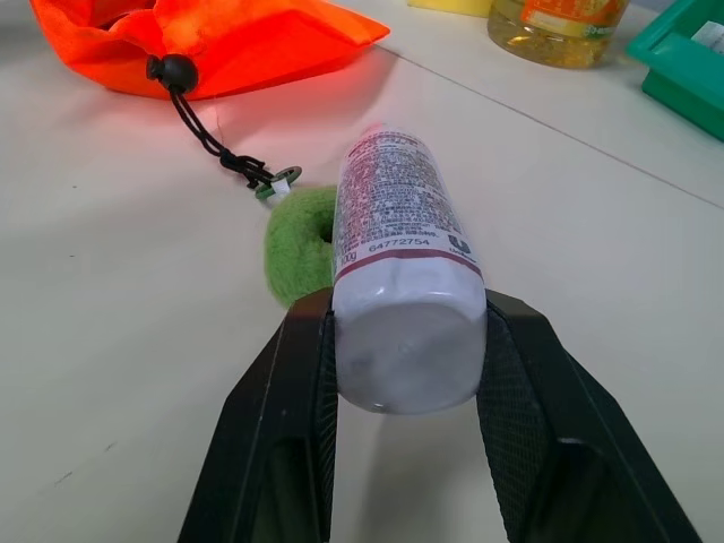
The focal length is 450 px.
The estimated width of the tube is 2.8 centimeters.
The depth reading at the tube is 8.9 centimeters.
